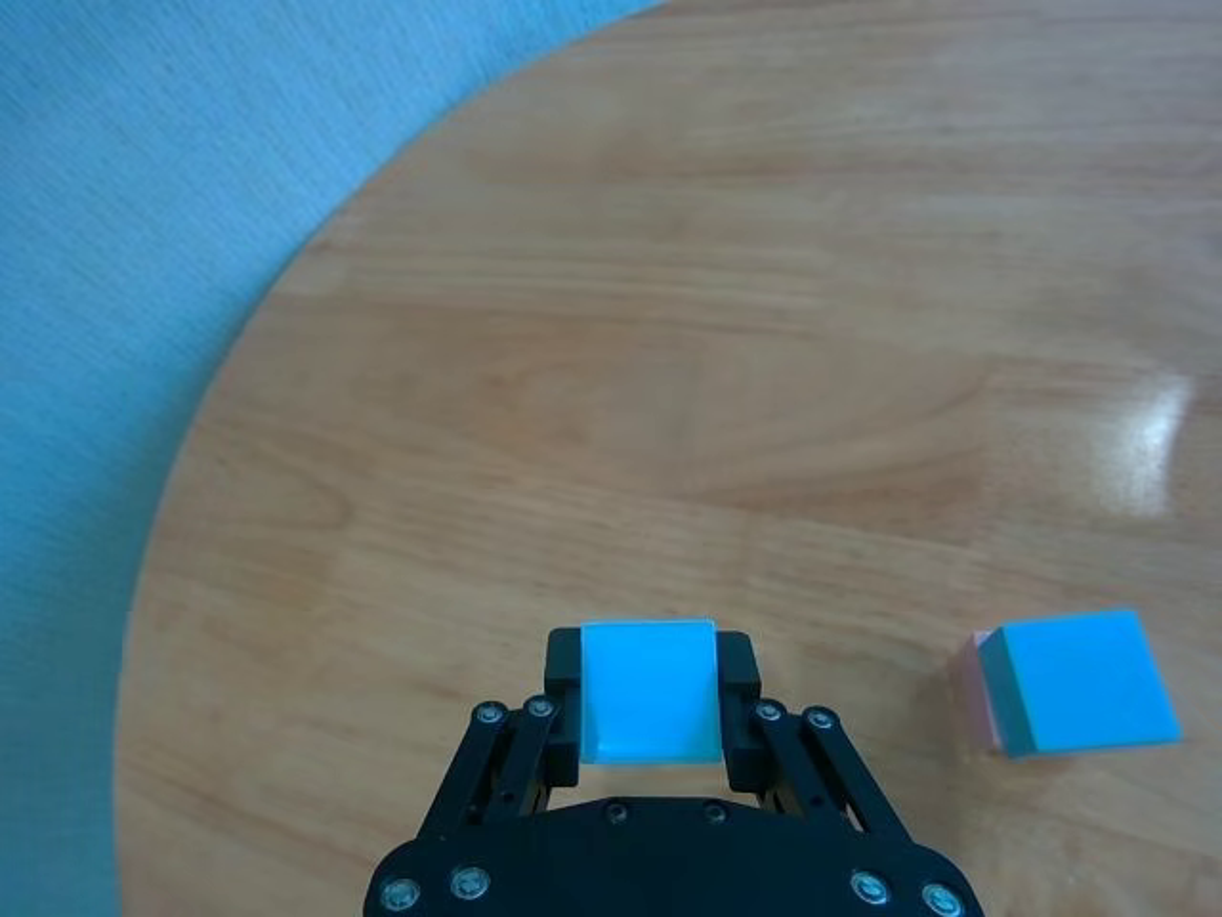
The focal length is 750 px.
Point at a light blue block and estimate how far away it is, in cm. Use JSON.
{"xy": [652, 711], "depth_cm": 15.6}
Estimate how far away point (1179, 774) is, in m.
0.21
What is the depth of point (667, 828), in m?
0.11
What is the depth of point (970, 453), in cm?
26.3
